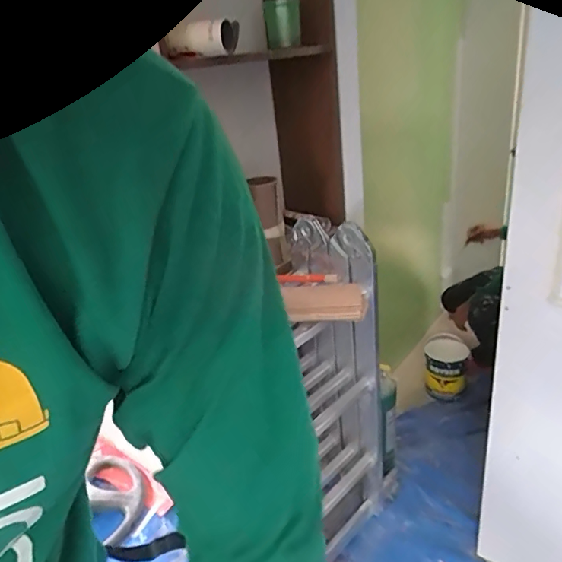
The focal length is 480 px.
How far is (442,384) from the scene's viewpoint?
1968 millimetres

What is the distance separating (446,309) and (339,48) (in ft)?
4.41

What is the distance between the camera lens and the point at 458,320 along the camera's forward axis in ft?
6.87

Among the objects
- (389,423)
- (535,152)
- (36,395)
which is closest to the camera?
(36,395)

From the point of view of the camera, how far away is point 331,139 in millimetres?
1531

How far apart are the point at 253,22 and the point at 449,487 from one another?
1.61 meters

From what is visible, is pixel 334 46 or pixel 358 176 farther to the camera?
pixel 358 176

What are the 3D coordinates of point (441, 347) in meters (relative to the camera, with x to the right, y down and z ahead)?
(0.665, 0.278, 1.975)

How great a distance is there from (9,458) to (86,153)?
13.7 cm

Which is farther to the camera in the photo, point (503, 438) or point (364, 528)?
point (364, 528)

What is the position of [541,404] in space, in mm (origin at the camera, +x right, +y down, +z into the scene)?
(630, 301, 1155)

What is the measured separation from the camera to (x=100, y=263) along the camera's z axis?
19.4 cm

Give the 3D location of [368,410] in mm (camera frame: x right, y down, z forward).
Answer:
(258, 381, 1402)

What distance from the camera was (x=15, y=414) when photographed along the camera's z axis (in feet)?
0.67

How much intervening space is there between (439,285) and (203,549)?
2.11 metres

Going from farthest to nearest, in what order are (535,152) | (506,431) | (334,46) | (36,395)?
(334,46), (506,431), (535,152), (36,395)

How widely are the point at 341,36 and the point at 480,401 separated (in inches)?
53.45

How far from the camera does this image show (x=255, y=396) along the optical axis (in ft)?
0.93

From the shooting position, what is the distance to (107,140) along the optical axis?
193 mm

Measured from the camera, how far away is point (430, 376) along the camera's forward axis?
6.597 feet

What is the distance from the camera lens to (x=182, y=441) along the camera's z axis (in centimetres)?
27.0

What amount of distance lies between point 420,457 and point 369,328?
0.76 metres

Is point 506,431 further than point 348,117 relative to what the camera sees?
No
